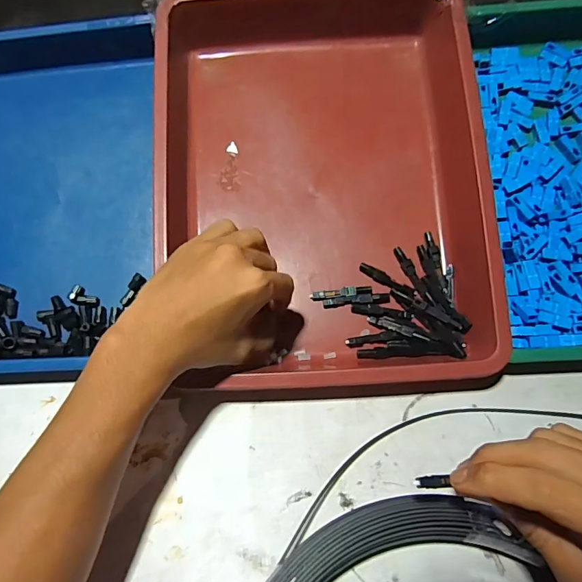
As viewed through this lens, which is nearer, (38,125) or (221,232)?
(221,232)

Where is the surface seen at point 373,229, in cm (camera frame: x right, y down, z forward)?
(7.3, -5.4, 39.4)

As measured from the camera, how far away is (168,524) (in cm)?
28.6

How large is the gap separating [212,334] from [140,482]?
13.4 cm

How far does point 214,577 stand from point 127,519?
0.073 m

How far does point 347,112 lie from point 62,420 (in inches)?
14.08

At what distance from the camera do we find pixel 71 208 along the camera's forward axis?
1.297 feet

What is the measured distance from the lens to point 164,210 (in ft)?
1.123

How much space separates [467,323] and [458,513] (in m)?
0.151

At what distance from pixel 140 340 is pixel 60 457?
0.251 ft

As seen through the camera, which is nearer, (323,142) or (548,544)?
(548,544)

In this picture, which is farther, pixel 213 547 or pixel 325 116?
pixel 325 116

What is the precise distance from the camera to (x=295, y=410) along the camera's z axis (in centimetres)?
34.0

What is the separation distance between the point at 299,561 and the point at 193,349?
0.139 meters

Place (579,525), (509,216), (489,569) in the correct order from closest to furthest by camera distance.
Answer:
(579,525) < (489,569) < (509,216)

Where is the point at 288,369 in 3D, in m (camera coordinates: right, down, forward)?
(-0.003, 0.066, 0.360)

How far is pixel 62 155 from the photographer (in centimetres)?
40.8

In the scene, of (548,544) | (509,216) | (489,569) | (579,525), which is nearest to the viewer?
(579,525)

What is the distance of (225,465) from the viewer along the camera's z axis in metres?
0.312

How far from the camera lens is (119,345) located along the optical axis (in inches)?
9.98

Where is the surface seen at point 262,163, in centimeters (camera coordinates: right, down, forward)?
(-2.8, -11.8, 40.9)

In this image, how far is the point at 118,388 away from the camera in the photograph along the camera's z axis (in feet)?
0.793

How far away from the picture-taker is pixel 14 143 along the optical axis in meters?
0.409
